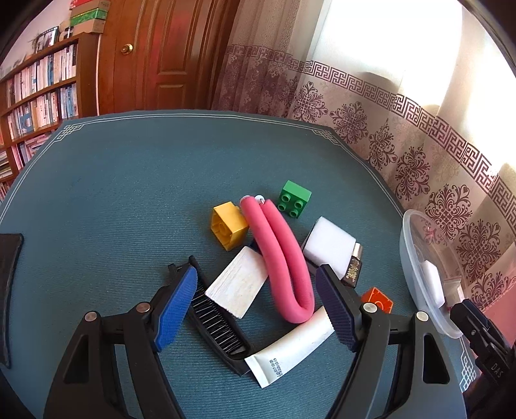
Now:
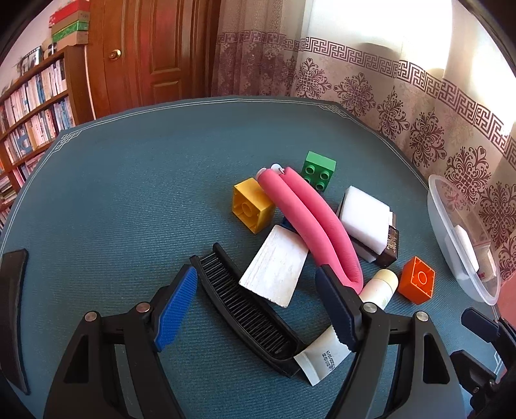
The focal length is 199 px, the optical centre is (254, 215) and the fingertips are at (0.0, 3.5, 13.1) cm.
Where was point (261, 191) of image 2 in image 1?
[237, 215]
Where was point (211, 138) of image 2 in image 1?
[202, 154]
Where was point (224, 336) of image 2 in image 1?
[190, 334]
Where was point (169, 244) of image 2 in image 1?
[153, 250]
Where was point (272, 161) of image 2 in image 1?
[255, 186]
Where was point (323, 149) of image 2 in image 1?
[305, 176]
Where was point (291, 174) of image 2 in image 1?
[268, 205]
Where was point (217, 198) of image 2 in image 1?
[198, 214]
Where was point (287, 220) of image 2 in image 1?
[256, 244]
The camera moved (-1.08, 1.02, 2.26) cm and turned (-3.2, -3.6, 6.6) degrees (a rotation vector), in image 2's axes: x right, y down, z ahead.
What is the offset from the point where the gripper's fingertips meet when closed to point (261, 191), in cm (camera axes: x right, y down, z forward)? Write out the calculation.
In image 1: (237, 215)
Lens distortion: small
With the camera's turn undone = (237, 215) rotated by (3.2, 3.6, -6.6) degrees = (249, 205)
Disparity in y = 205 − 191 = 14 px
Pixels from centre = 205 − 215 = -10 px
Depth = (focal length × move down − pixels from centre × move ahead) / disparity = (199 × 1.02 − (-10) × 2.26) / 14 = (202.98 − (-22.6)) / 14 = 225.58 / 14 = 16.1 cm
Right of the camera = (x − centre x) × depth / focal length = (261 − 254) × 16.1 / 199 = 0.6 cm
Down from the camera = (y − centre y) × depth / focal length = (191 − 215) × 16.1 / 199 = -1.9 cm
Offset = (right, down, depth) − fingertips = (0.6, -1.9, 16.1) − (0.0, 3.5, 13.1) = (0.6, -5.4, 3.0) cm
Between the fingers? no
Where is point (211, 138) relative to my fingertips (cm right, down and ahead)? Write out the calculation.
In image 1: (202, 154)
Lens distortion: too large to triangulate
Estimated depth ≈ 26.2 cm
Right of the camera ≈ -6.1 cm
Down from the camera ≈ -10.9 cm
Offset = (right, down, depth) − fingertips = (-6.1, -10.9, 26.2) − (0.0, 3.5, 13.1) = (-6.1, -14.4, 13.1) cm
Between the fingers? no
